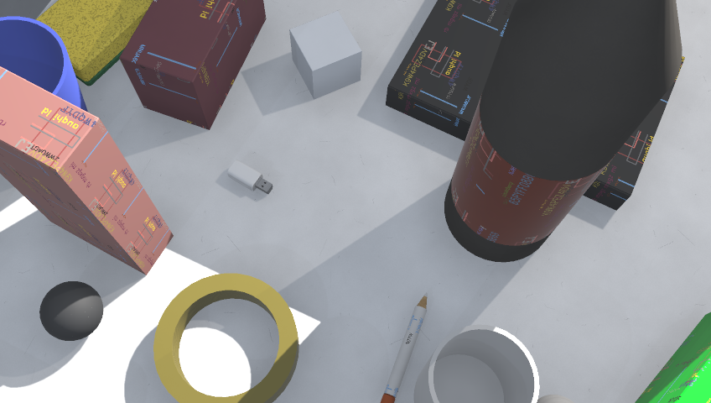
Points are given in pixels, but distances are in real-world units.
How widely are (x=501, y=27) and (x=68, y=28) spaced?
368mm

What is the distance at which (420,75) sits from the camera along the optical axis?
582 mm

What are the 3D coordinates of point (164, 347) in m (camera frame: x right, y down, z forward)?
(-0.135, 0.103, 0.498)

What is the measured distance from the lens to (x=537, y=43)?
0.337m

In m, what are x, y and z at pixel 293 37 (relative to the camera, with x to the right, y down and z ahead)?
(-0.051, -0.134, 0.577)

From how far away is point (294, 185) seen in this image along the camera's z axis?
0.575 metres

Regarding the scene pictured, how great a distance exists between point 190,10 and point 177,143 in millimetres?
110

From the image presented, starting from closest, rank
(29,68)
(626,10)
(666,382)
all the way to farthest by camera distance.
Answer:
(626,10)
(666,382)
(29,68)

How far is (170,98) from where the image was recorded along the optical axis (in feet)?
1.847

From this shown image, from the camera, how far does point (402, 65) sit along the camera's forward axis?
0.585 metres

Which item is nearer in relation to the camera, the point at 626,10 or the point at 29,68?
the point at 626,10

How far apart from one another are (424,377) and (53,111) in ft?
0.893

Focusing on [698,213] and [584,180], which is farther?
[698,213]

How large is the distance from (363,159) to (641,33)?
0.301 m

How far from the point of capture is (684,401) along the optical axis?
1.416ft

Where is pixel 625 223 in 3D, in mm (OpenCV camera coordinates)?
(218, 18, 569)

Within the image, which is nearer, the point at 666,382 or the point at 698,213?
the point at 666,382

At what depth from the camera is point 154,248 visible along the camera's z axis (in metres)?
0.532

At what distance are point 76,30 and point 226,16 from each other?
14.4cm

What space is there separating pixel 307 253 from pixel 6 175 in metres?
0.220

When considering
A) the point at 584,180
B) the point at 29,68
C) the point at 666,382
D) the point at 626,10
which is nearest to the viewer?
the point at 626,10

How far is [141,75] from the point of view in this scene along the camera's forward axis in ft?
1.788

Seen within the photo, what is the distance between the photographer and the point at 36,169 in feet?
1.285
